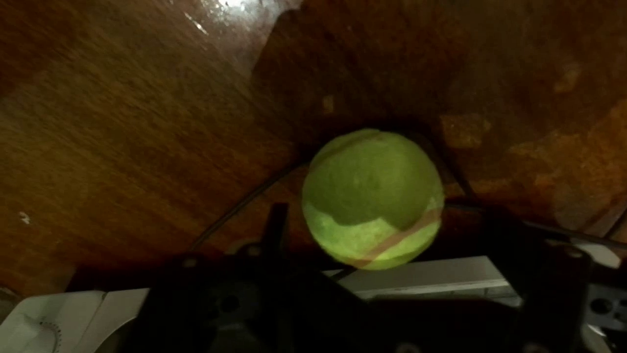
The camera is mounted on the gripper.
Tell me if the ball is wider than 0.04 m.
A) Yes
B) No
A)
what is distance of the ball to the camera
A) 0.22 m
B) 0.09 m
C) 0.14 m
C)
